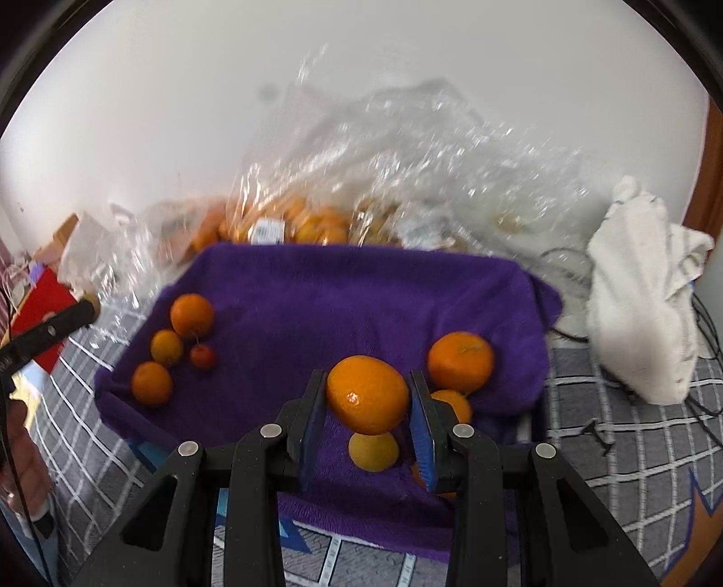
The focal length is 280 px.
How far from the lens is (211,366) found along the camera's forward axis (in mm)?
201

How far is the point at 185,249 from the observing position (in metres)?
0.298

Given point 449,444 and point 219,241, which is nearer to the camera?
point 449,444

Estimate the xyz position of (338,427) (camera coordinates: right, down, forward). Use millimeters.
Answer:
(-18, 77, 166)

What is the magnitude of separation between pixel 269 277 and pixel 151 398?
165mm

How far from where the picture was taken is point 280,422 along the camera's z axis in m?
0.083

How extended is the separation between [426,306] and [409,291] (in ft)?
0.070

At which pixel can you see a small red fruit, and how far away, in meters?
(202,357), 0.197 meters

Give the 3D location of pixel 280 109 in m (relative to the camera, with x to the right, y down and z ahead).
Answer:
(-0.108, -0.248, 0.274)

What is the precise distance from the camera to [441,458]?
71mm

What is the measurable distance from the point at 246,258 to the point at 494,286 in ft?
0.793

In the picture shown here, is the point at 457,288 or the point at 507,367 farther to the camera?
the point at 457,288

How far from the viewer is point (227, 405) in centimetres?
18.3

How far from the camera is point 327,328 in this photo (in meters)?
0.226

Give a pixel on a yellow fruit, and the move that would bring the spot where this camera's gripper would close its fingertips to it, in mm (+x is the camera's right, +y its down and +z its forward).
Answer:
(374,452), offset (3, 41, 6)

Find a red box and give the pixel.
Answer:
(41,312)

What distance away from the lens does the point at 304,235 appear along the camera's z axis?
0.961 ft

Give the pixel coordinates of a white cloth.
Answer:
(642, 289)

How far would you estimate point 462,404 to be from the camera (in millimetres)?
141

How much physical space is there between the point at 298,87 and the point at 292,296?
25.5 cm

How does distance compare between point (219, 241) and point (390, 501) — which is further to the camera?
point (219, 241)

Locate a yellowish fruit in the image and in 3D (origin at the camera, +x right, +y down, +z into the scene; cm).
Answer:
(166, 347), at (-17.4, 3.5, 19.6)

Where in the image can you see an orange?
[367, 394]
